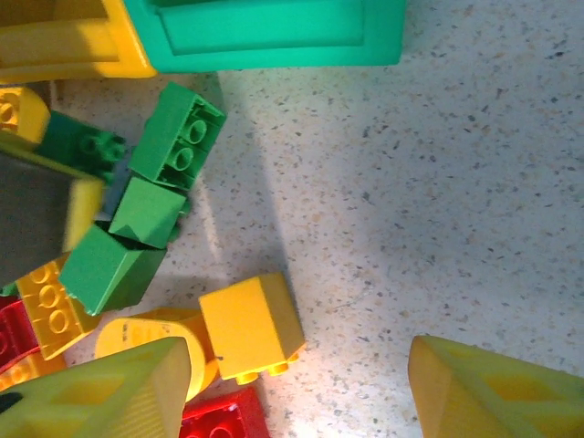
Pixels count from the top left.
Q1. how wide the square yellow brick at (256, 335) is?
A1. 0.043 m.

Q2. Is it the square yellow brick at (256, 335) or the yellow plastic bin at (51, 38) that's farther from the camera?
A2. The yellow plastic bin.

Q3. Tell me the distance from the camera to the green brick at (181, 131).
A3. 0.182 m.

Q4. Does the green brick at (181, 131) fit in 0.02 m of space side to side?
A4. No.

